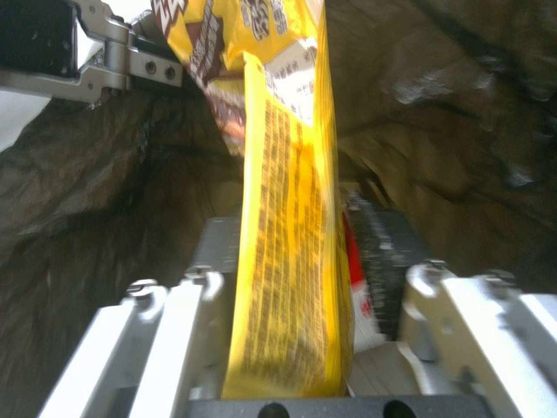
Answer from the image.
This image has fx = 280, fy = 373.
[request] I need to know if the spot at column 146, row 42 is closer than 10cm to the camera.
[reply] no
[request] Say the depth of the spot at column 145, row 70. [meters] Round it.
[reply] 0.18m
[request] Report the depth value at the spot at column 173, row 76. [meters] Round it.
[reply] 0.19m
